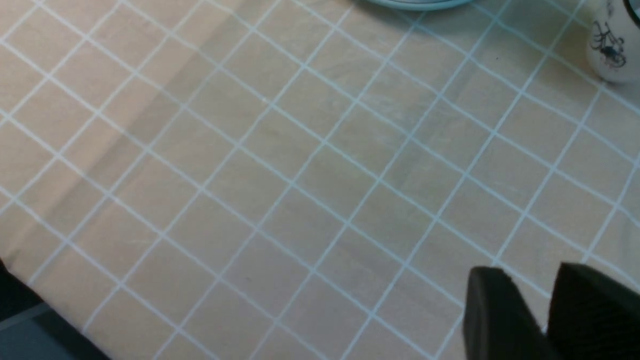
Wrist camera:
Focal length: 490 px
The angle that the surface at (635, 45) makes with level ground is 87 degrees.
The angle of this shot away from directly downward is 15 degrees.
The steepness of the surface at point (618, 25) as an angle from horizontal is 87 degrees.
